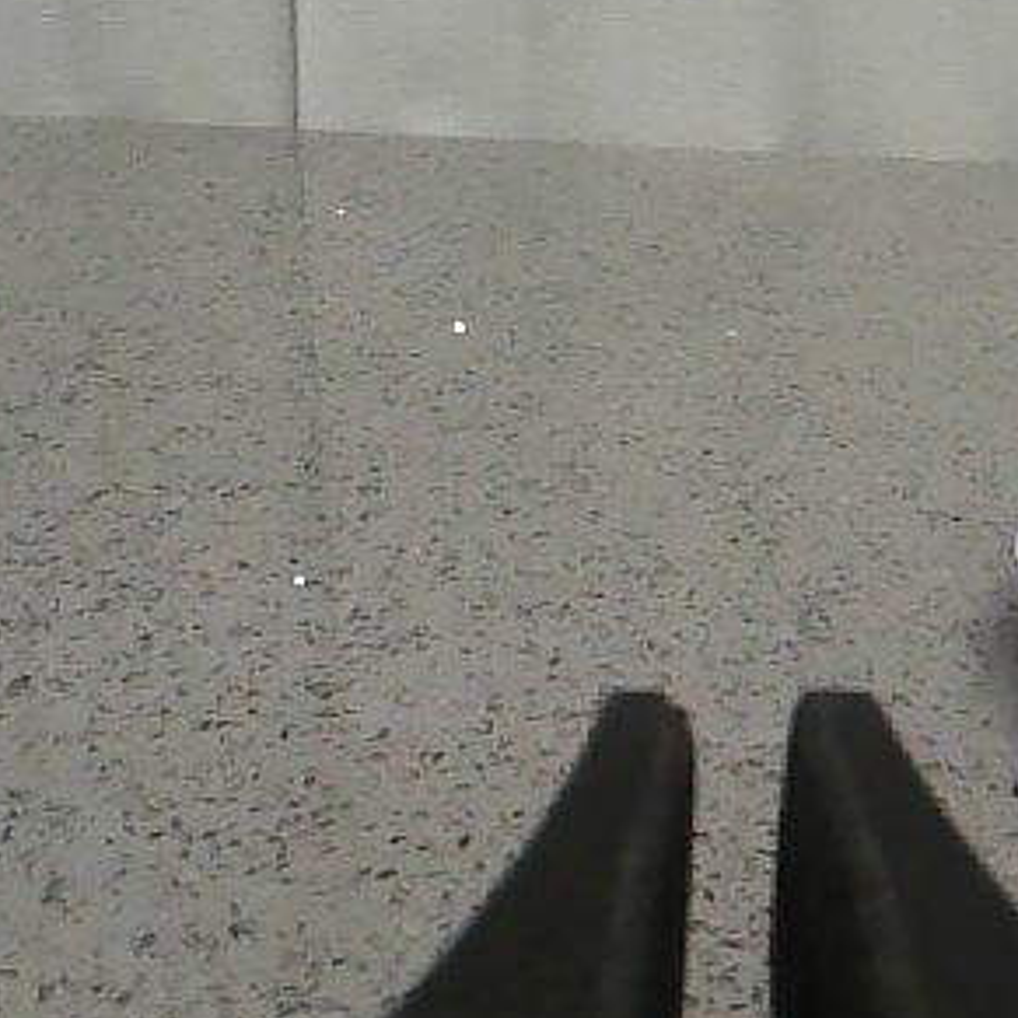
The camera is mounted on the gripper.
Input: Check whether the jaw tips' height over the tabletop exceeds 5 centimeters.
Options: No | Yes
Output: Yes
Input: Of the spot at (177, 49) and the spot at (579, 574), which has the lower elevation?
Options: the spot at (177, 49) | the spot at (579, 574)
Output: the spot at (579, 574)
